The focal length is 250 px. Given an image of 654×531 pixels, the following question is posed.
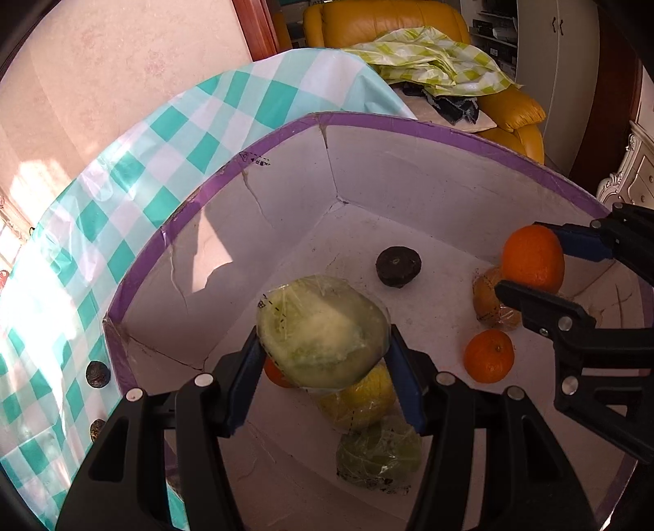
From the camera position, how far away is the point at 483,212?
0.178 m

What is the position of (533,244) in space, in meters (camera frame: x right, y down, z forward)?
(0.107, -0.012, 0.097)

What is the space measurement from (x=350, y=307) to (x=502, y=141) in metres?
0.908

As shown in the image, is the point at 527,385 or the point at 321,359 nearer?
the point at 321,359

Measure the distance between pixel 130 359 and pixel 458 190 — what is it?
0.265 metres

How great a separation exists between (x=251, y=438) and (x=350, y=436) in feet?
0.246

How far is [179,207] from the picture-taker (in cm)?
15.1

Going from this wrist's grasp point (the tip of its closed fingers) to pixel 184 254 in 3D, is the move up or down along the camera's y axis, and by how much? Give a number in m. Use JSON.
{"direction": "up", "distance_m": 0.045}

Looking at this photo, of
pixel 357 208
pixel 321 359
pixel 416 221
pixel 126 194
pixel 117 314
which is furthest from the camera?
pixel 126 194

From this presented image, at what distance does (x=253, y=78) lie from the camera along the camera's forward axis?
259 mm

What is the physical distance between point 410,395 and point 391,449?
79 mm

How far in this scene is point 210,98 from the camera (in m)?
0.332

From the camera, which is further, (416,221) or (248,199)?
(416,221)

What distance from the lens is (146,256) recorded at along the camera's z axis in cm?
13.6

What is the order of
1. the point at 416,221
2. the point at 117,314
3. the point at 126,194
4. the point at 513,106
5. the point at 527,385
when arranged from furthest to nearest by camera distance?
1. the point at 513,106
2. the point at 126,194
3. the point at 416,221
4. the point at 527,385
5. the point at 117,314

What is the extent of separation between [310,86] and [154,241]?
21.6cm

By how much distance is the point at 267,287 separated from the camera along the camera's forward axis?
0.241 metres

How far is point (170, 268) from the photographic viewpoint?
15.7 centimetres

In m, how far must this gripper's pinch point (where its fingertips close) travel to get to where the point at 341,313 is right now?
0.025

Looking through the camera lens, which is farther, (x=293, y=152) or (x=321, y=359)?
(x=293, y=152)

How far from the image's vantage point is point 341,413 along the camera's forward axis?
137 mm

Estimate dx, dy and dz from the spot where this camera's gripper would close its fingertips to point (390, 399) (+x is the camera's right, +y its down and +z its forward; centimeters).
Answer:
(4.2, 5.0, 1.2)

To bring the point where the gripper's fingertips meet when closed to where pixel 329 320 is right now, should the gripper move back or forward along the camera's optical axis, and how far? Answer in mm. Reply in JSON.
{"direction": "back", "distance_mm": 21}

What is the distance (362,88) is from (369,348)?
23.3 cm

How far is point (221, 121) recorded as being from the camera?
31.3cm

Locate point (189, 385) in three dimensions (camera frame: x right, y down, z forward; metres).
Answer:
(-0.047, 0.040, 0.070)

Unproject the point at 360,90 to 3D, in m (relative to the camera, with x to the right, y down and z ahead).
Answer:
(0.034, -0.176, 0.202)
